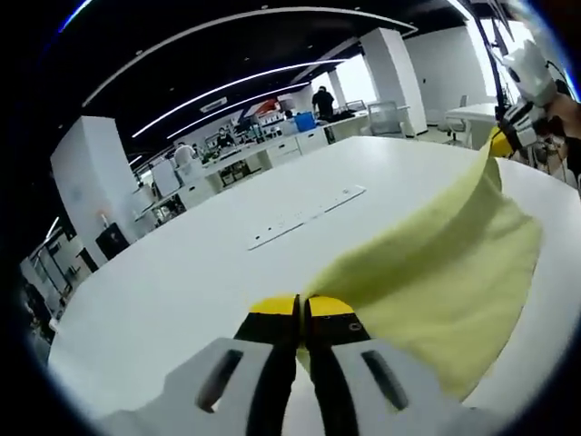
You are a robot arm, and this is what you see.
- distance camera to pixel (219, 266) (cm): 36.3
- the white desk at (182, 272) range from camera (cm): 39.1
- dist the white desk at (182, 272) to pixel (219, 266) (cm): 12.8
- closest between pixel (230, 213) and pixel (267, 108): pixel (230, 213)
